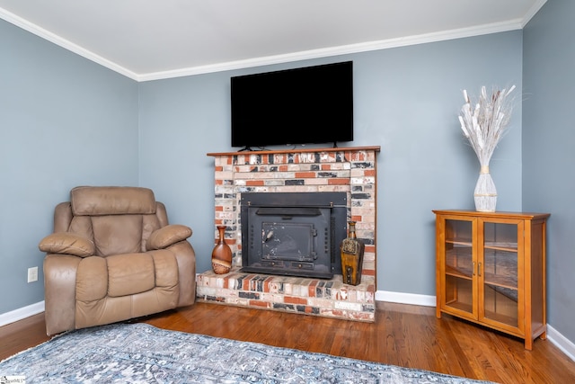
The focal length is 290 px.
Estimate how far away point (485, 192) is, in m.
2.244
